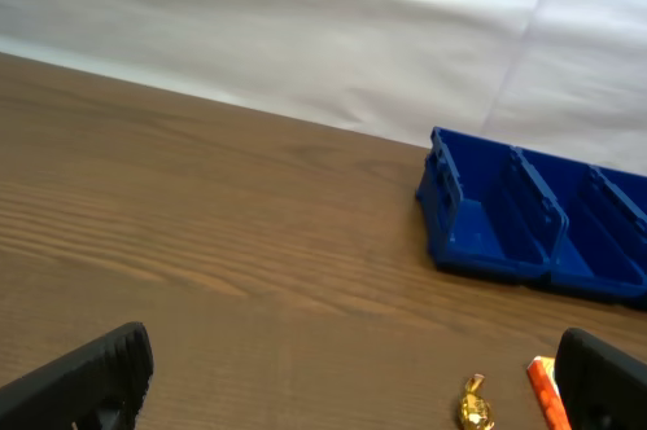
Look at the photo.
(1) How far must I push the gripper forward so the fingertips line up with the blue three-compartment tray at x=556, y=222? No need to be exact.
Solution: Approx. 10 in.
(2) Would the gold candy at x=476, y=411 remain out ahead of the end effector after it moves 2 in forward? (Y/N)
Solution: Y
(3) If I want the fingers aimed exactly at the gold candy at x=476, y=411, how do I shift them without going forward? No need to be exact.
Solution: Adjust 3 in right and 7 in down.
(4) Work out how far left or right the blue three-compartment tray at x=556, y=222 is from the claw. No need to be exact.
Solution: 7 in right, approximately.
